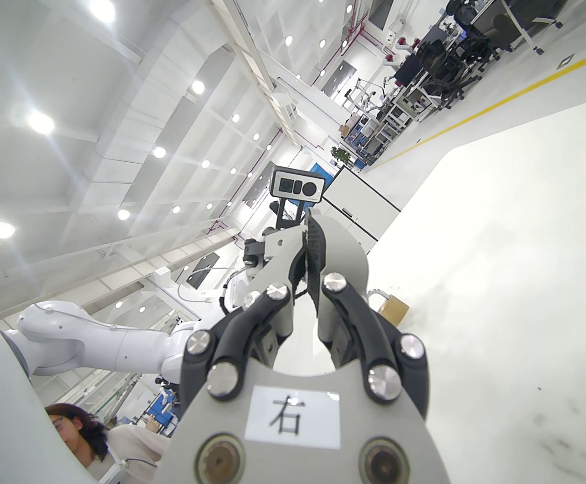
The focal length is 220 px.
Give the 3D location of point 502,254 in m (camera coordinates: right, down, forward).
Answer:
(0.224, 0.023, 0.226)

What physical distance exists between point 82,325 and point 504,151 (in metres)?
0.80

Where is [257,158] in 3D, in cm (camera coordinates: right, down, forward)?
(-100.7, -208.3, 616.8)

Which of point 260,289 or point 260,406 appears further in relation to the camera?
point 260,289

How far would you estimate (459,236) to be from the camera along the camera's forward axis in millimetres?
307

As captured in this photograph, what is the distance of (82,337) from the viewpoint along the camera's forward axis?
1.275 feet

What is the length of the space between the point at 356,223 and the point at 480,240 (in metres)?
1.68

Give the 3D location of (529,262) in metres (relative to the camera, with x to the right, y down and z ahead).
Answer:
(0.221, 0.028, 0.193)

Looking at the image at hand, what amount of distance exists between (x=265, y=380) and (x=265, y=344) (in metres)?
0.02

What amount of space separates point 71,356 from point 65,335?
0.05 metres

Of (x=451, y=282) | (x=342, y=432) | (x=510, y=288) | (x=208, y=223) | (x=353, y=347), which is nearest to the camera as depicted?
(x=342, y=432)

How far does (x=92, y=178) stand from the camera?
288.1 cm

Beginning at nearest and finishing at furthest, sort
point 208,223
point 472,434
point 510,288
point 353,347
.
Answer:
point 353,347 < point 472,434 < point 510,288 < point 208,223

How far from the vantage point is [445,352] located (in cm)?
21.8

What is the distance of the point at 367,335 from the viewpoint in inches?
2.68

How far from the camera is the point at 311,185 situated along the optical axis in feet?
0.88

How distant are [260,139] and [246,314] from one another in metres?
6.51

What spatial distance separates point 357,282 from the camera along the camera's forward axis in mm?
95

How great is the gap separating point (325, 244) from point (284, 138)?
673.7 centimetres

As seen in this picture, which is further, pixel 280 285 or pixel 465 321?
pixel 465 321

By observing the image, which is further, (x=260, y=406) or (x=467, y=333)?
(x=467, y=333)

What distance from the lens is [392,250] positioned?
1.570 feet

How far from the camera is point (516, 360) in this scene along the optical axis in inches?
6.11
